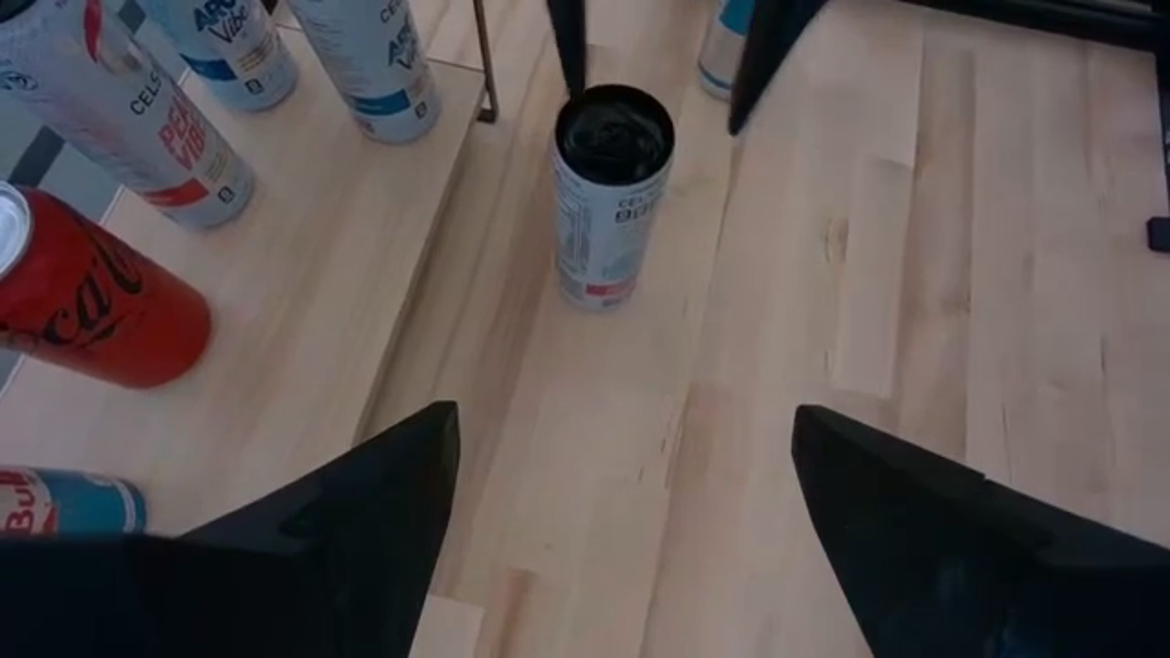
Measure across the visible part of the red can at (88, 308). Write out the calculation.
True size ≈ 6.5 cm
Endpoints: (69, 369), (112, 236)
Apparent size = √((112 - 69)² + (369 - 236)²) = 140 px
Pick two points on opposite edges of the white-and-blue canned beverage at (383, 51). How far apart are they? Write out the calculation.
True size ≈ 5.4 cm
Endpoints: (333, 80), (416, 34)
Apparent size = √((416 - 333)² + (80 - 34)²) = 95 px
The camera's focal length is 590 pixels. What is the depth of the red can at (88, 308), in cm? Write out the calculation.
Distance = focal length × true size / apparent size = 590 × 6.5 / 140 = 27.4 cm
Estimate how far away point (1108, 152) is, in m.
0.463
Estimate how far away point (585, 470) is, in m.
0.372
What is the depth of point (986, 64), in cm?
48.6
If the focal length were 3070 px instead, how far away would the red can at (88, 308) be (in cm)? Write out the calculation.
Distance = focal length × true size / apparent size = 3070 × 6.5 / 140 = 142.5 cm
